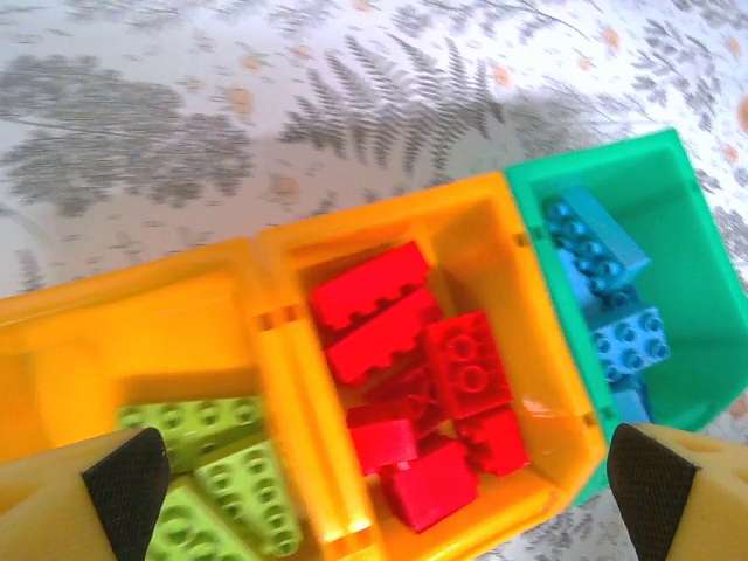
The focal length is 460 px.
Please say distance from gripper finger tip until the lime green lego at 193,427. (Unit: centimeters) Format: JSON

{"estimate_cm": 14.9}

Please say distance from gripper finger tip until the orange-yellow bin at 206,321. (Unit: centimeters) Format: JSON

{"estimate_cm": 17.1}

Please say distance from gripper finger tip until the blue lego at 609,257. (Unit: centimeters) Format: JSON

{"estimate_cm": 22.0}

